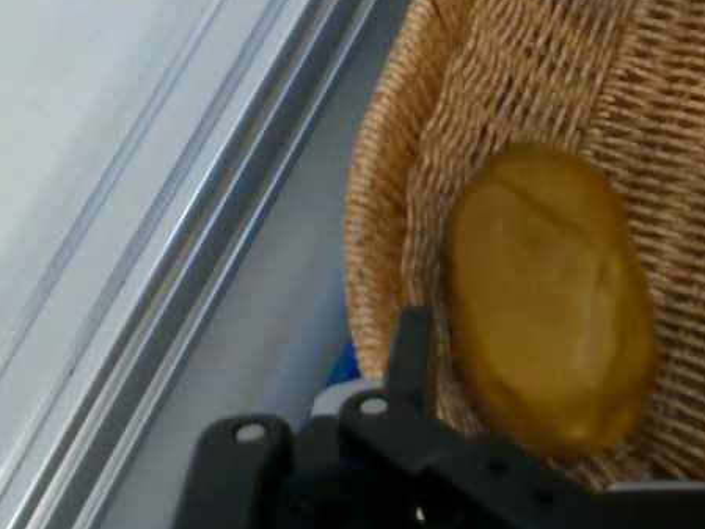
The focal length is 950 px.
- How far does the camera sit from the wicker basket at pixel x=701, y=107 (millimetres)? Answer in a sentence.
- The depth of the wicker basket at pixel x=701, y=107 is 316 mm.
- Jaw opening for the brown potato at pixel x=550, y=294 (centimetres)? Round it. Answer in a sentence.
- The breadth of the brown potato at pixel x=550, y=294 is about 6 cm.
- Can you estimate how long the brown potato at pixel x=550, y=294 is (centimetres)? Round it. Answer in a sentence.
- End to end, the brown potato at pixel x=550, y=294 spans about 9 cm.
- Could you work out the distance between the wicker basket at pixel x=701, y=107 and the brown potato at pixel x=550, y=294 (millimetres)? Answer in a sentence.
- The estimated distance from the brown potato at pixel x=550, y=294 to the wicker basket at pixel x=701, y=107 is 103 mm.
